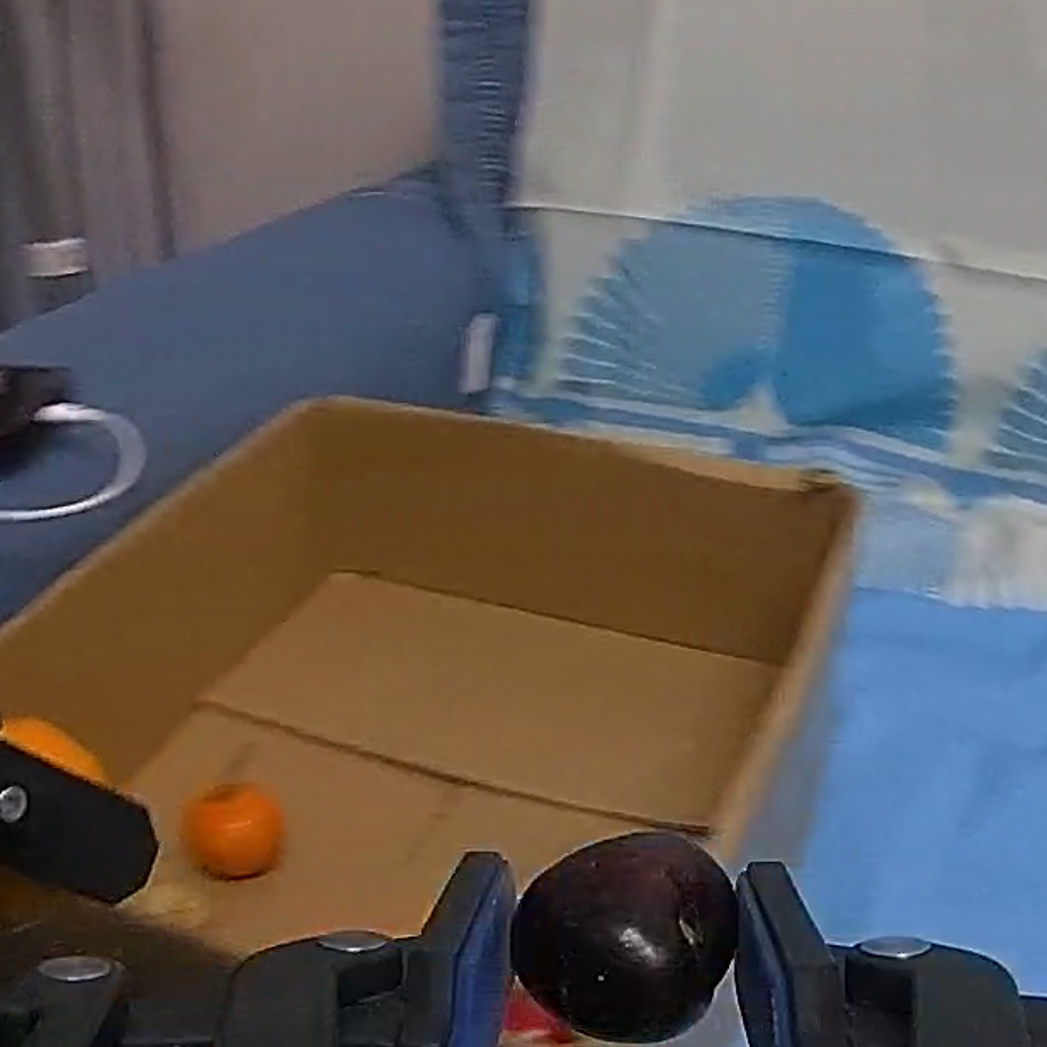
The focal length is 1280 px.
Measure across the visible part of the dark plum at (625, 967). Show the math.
Physical size ≈ 2.4 cm
Opposite edges: (625, 833), (625, 1042)
Apparent size = 1042 - 833 = 209 px
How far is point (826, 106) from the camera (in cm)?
77.5
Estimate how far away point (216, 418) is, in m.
0.621
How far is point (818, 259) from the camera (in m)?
0.804
